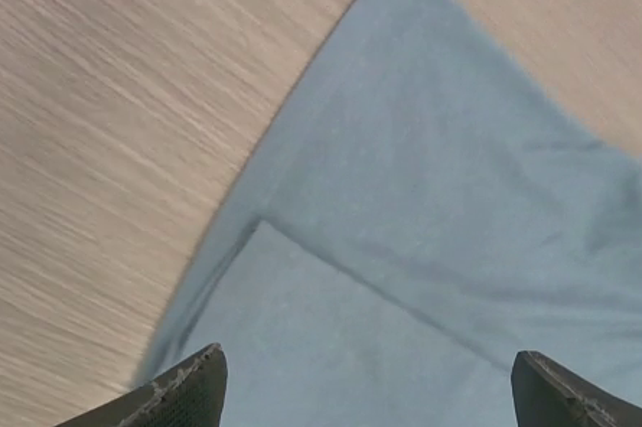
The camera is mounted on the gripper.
The cloth located at (419,189) lies roughly 9.7 in from the fingertips.
